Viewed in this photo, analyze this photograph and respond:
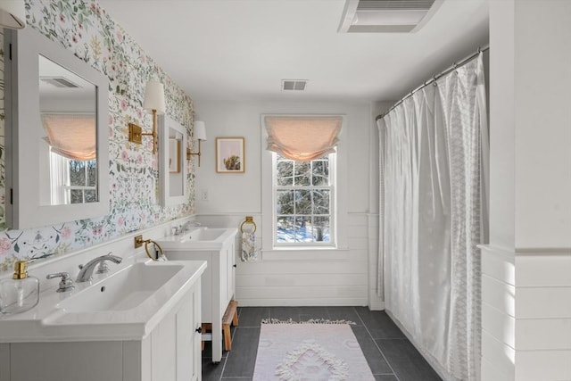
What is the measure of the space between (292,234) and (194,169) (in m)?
1.33

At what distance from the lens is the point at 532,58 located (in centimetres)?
122

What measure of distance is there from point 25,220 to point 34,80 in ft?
1.73

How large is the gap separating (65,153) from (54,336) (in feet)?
2.58

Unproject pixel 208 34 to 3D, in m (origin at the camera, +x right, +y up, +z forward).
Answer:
(-0.49, 0.98, 1.96)

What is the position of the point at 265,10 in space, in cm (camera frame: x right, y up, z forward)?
(-11, 99, 171)

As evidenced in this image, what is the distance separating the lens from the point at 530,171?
4.02 feet

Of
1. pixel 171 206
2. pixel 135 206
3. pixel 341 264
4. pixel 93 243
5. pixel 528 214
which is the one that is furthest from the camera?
pixel 341 264

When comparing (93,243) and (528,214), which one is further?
(93,243)

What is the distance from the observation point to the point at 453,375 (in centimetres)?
197

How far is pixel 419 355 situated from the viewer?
8.23 feet

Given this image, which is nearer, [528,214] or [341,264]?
[528,214]

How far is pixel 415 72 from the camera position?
2.61 m

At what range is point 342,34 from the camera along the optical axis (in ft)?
6.39

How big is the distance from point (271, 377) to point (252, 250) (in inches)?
54.5

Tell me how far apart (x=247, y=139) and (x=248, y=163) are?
0.89ft

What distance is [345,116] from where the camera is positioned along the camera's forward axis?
3482 millimetres

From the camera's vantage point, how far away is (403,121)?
8.99 feet

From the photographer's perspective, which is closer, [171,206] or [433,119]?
[433,119]

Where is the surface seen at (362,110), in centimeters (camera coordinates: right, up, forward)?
(87, 90, 350)

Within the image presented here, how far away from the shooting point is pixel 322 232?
11.9 feet

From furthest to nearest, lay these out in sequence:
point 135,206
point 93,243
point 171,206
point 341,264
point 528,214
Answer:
point 341,264
point 171,206
point 135,206
point 93,243
point 528,214

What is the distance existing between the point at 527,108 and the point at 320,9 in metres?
1.11
